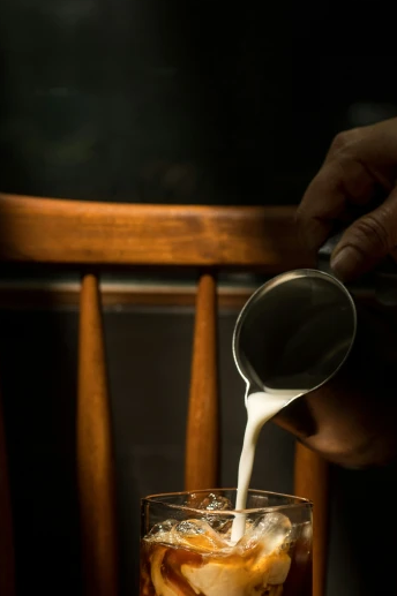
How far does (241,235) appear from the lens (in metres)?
0.78

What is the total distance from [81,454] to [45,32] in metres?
0.49

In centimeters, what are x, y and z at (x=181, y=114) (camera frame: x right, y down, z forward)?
(-2, -20, 99)

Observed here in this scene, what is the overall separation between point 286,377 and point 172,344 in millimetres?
434

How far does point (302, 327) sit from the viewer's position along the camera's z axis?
57cm

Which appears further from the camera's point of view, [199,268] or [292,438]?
[292,438]

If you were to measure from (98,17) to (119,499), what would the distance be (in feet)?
1.73

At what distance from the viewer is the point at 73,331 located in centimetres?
98

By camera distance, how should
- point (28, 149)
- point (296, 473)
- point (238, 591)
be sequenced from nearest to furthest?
1. point (238, 591)
2. point (296, 473)
3. point (28, 149)

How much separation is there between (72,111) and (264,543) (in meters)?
0.62

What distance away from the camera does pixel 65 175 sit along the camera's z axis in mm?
984

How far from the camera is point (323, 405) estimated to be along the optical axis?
1.70 ft

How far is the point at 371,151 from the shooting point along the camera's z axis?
631mm

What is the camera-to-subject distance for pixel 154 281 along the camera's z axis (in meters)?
1.00

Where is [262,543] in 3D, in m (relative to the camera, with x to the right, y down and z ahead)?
(0.03, 0.13, 0.50)

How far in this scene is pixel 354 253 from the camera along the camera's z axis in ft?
1.87

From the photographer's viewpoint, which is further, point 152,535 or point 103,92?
point 103,92

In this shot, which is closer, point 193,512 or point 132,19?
point 193,512

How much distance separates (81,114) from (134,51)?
0.09 m

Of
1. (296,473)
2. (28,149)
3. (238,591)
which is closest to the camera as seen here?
(238,591)

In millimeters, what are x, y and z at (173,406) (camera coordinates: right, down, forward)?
(-27, 118, 993)

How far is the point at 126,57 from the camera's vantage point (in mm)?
999

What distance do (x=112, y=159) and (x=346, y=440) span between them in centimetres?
53
